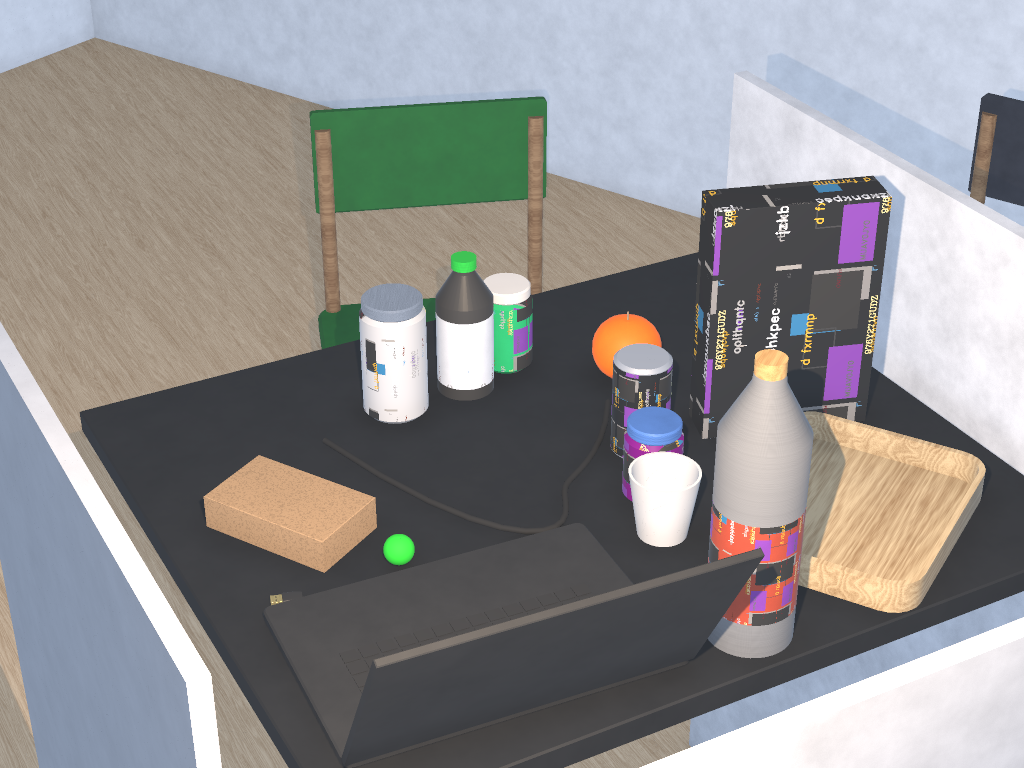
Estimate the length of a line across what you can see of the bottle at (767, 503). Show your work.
Actual size ≈ 8.5 cm
Edges: (712, 500), (805, 506)
Apparent size = √((805 − 712)² + (506 − 500)²) = 93 px
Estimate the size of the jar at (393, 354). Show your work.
Actual size ≈ 16.3 cm
Edges: (391, 283), (396, 423)
Apparent size = √((396 − 391)² + (423 − 283)²) = 140 px
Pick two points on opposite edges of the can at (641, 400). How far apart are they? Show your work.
Actual size ≈ 6.4 cm
Edges: (612, 399), (670, 402)
Apparent size = √((670 − 612)² + (402 − 399)²) = 58 px
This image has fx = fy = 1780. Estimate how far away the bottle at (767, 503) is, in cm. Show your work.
Distance = focal length × actual size / apparent size = 1780 × 8.5 / 93 = 162.7 cm
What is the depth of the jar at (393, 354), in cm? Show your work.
Distance = focal length × actual size / apparent size = 1780 × 16.3 / 140 = 207.2 cm
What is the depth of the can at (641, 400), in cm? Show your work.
Distance = focal length × actual size / apparent size = 1780 × 6.4 / 58 = 196.4 cm
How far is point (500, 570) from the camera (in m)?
1.818
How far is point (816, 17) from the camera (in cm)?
422.7
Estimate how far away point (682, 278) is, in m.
2.388
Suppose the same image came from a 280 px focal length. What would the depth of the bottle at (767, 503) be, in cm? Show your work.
Distance = focal length × actual size / apparent size = 280 × 8.5 / 93 = 25.6 cm
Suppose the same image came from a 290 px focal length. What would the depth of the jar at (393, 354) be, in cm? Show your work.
Distance = focal length × actual size / apparent size = 290 × 16.3 / 140 = 33.8 cm
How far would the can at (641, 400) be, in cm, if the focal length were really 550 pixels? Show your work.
Distance = focal length × actual size / apparent size = 550 × 6.4 / 58 = 60.7 cm
